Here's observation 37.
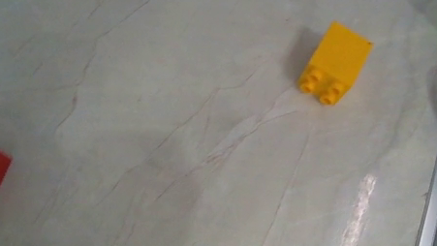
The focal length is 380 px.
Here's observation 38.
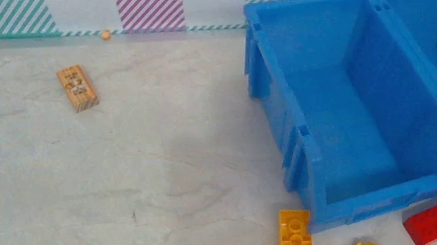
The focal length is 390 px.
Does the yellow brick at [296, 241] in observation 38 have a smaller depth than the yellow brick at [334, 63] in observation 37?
no
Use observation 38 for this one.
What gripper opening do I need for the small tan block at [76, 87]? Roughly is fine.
about 3 centimeters
